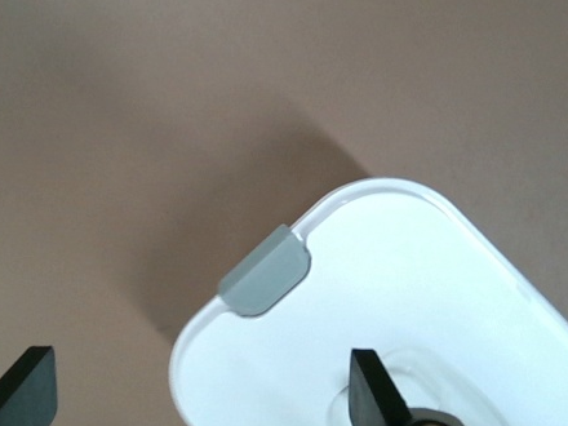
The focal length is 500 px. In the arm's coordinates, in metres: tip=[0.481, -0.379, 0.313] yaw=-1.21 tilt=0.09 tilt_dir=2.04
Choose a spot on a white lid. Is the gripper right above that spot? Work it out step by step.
White lid: at (405, 283)
Where the gripper would land: (253, 217)
Offset right in the picture ≈ 0.106 m
Offset up in the picture ≈ -0.019 m
Picture right, in the arm's axes = (cos(yaw), sin(yaw)) = (cos(-1.21), sin(-1.21)) = (0.353, -0.936)
Picture up, in the arm's axes = (-sin(yaw), cos(yaw)) = (0.936, 0.353)
Move = offset right × picture right + offset up × picture up = 0.106 × (0.353, -0.936) + (-0.019) × (0.936, 0.353) = (0.020, -0.106) m
New position = tip + move = (0.481, -0.379) + (0.020, -0.106) = (0.501, -0.485) m
Length of the move = √(0.020² + (-0.106)²) = 0.108 m
Lined up (within 0.02 m)? 0.108 ≥ 0.02, so no
